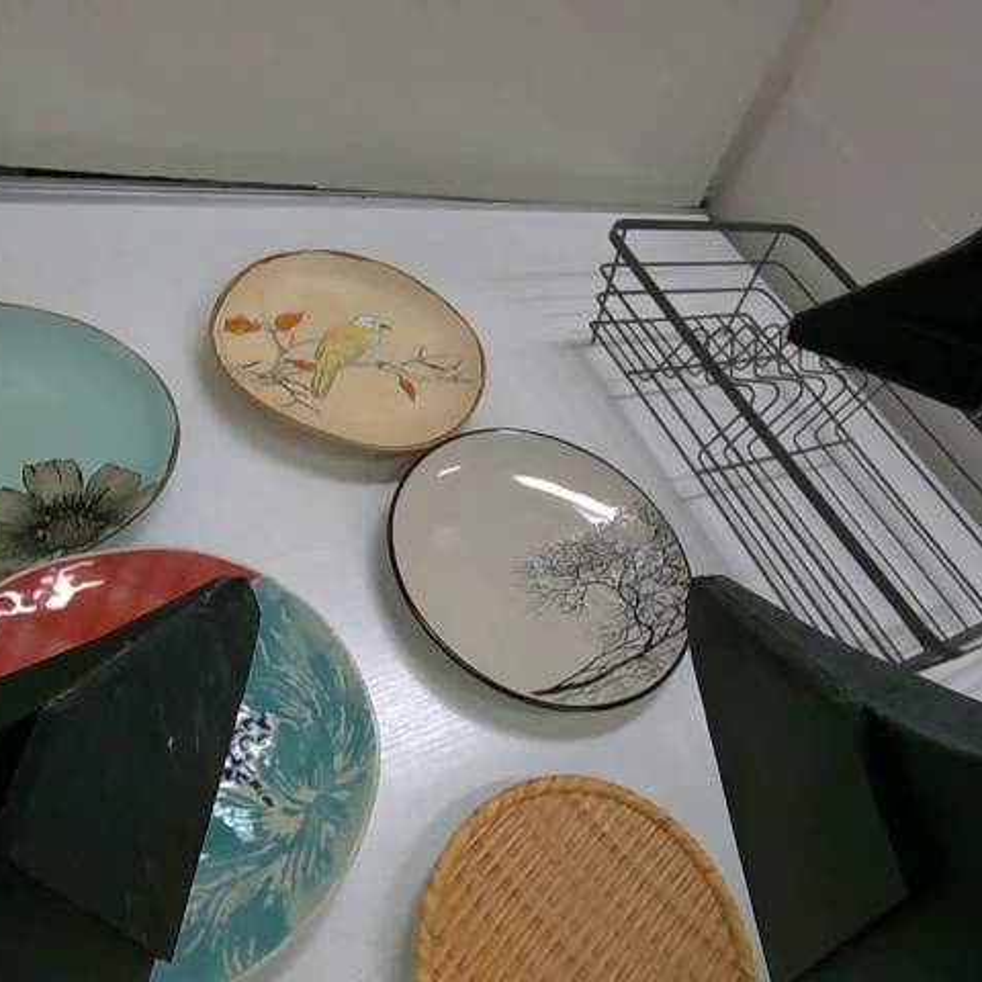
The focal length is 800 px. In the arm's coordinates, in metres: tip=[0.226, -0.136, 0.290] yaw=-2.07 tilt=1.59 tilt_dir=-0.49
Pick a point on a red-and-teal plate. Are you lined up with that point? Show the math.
Red-and-teal plate: at (279, 757)
Going straight down, the gripper lands at: (276, 921)
Error right in the image ~ -0.010 m
Error up in the image ~ 0.074 m
Image right, in the arm's axes = (cos(yaw), sin(yaw)) = (cos(-2.07), sin(-2.07)) = (-0.479, -0.878)
Image up, in the arm's axes = (-sin(yaw), cos(yaw)) = (0.878, -0.479)
Move = error right * image right + error up * image up = -0.010 * (-0.479, -0.878) + 0.074 * (0.878, -0.479) = (0.070, -0.027) m
Target = tip + move = (0.226, -0.136) + (0.070, -0.027) = (0.296, -0.163) m
Distance to move = sqrt(0.070**2 + (-0.027)**2) = 0.075 m
Lined up (within 0.02 m)? 0.075 >= 0.02, so no
